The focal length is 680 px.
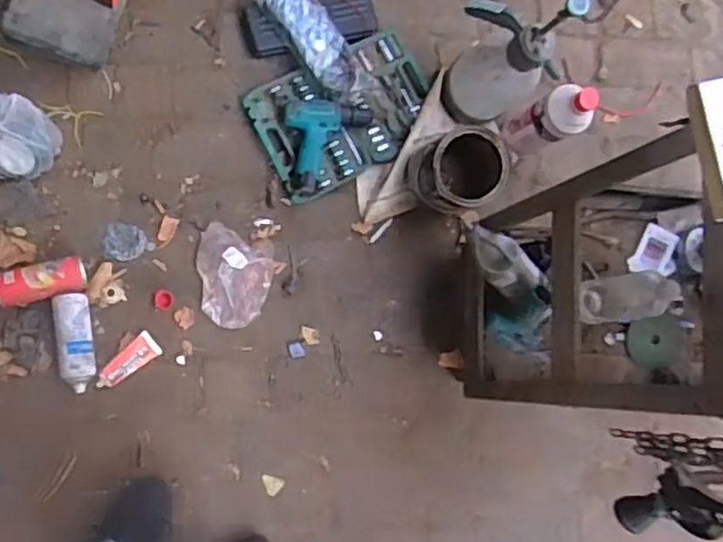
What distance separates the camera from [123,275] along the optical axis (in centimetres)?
128.8

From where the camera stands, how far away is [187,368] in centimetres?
129.3

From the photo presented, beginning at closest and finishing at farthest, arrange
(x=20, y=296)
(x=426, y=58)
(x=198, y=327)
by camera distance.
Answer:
(x=20, y=296)
(x=198, y=327)
(x=426, y=58)

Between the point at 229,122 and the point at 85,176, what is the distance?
11.92 inches

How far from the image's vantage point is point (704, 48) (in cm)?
159.6

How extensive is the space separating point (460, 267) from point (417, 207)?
152 millimetres

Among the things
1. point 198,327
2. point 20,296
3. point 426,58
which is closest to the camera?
point 20,296

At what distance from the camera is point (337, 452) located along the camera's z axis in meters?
1.357

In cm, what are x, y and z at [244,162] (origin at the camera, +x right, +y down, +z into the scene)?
(-23.9, -21.3, 137.0)

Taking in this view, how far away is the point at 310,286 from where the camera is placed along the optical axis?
54.03 inches

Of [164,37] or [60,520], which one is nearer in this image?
[60,520]

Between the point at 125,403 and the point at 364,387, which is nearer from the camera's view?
the point at 125,403

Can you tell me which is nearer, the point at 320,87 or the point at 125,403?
the point at 125,403

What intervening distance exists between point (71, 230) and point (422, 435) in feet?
2.657

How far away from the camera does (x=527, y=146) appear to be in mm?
1419

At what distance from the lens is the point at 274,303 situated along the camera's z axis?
4.431ft

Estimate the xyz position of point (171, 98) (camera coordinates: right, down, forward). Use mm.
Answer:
(-378, -338, 1349)

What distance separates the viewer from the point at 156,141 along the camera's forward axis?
1334 millimetres

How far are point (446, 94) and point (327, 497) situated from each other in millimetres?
842

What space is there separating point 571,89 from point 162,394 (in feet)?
3.073

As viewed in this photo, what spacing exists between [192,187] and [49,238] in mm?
292

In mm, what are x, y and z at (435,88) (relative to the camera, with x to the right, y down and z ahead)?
(141, -360, 1439)

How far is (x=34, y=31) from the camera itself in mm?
1214
